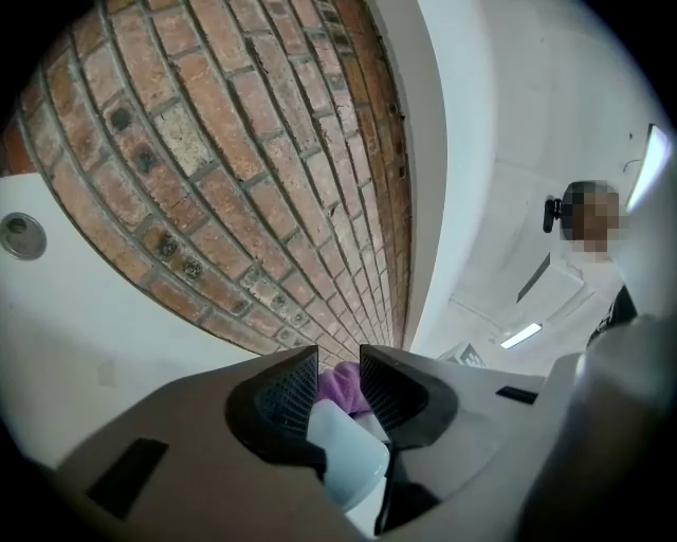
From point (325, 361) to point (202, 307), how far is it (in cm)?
59.0

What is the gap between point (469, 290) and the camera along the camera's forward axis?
2504 millimetres

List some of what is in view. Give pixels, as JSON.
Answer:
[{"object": "pale fan", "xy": [351, 453]}]

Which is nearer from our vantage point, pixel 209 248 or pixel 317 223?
pixel 209 248

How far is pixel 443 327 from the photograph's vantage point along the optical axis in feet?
9.948

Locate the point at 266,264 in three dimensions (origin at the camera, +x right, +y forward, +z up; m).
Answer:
(-0.139, 0.304, 0.011)

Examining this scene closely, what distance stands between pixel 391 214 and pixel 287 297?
1.386 feet

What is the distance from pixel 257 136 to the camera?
0.193 meters

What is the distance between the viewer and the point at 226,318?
291mm

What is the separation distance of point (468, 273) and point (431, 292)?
7.543 ft

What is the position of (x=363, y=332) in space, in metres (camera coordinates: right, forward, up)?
(0.146, 0.813, -0.337)

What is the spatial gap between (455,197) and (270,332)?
28.40 inches

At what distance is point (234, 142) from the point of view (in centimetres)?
17.7

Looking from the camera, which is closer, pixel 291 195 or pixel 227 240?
pixel 227 240

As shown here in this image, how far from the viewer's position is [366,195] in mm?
399

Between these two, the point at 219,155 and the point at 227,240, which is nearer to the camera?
the point at 219,155

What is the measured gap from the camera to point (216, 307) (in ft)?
0.877

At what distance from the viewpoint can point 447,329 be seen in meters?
2.969
